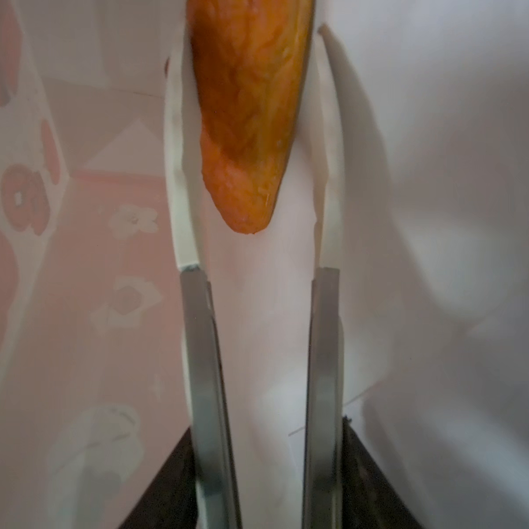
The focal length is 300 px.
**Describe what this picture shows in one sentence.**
A two-jawed gripper with pale tips and grey metallic arms is around an orange-brown, tapered object above a white surface, with a pink and white flower-patterned surface to the left.

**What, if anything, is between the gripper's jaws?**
A wrinkled, tapered food-like item is between the jaws.

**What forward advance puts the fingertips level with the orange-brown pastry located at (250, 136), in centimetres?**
7.8 cm

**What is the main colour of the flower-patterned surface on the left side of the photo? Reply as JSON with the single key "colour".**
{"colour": "pink"}

